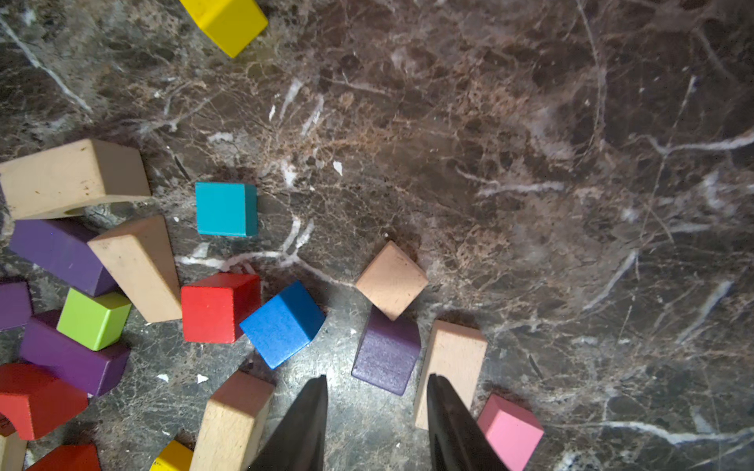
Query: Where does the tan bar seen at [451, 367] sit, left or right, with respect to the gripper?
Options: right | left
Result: right
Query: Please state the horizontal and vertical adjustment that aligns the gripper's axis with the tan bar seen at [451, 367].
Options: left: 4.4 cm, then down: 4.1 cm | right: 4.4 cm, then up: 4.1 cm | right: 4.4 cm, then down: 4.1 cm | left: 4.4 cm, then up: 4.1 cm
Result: right: 4.4 cm, then down: 4.1 cm
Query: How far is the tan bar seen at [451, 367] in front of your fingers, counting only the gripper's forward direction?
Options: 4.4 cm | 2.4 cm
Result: 4.4 cm
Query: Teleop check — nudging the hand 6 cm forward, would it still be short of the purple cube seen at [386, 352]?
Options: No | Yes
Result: No
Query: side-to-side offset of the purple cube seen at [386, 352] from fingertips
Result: right: 0.6 cm
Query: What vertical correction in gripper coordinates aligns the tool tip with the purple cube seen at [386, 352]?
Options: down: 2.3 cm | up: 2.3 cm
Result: down: 2.3 cm
